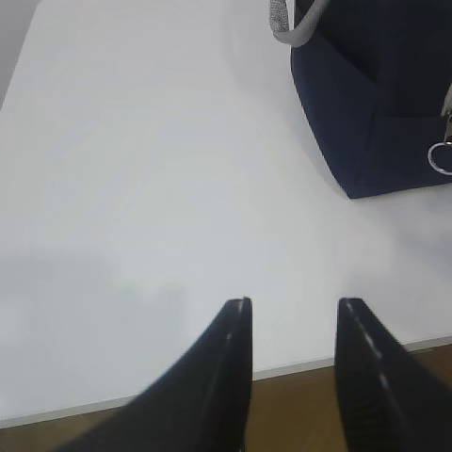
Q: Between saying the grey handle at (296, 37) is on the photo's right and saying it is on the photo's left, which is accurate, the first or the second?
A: the first
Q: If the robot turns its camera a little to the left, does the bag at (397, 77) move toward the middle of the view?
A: no
